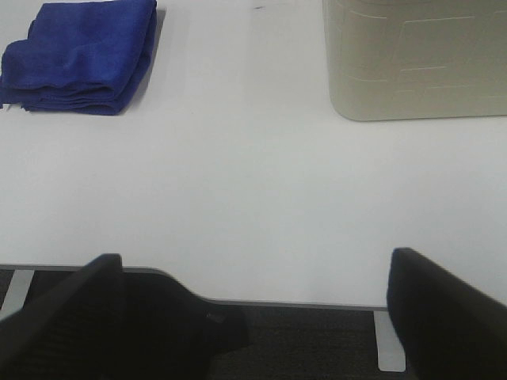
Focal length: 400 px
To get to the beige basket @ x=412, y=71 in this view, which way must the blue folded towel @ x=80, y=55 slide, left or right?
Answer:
Right
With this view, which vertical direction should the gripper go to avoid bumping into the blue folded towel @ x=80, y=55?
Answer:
Down
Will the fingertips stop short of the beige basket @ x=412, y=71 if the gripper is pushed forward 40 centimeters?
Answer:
No
